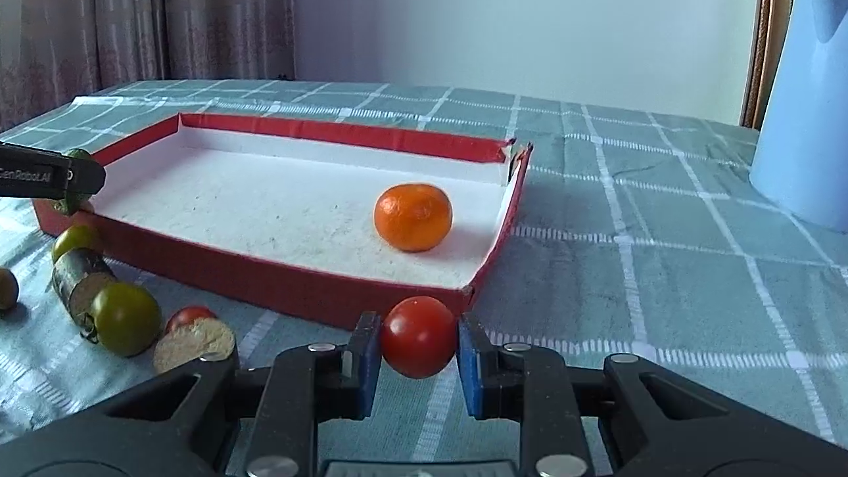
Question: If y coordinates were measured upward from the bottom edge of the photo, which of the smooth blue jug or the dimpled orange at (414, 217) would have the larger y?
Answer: The smooth blue jug.

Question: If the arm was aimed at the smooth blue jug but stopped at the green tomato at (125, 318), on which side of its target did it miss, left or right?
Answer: Left.

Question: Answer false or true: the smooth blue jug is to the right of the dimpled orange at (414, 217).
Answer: True.

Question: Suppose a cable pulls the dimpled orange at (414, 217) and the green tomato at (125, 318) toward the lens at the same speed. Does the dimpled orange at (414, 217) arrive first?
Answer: No.

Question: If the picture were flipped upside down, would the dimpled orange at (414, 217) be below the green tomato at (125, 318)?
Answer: Yes.

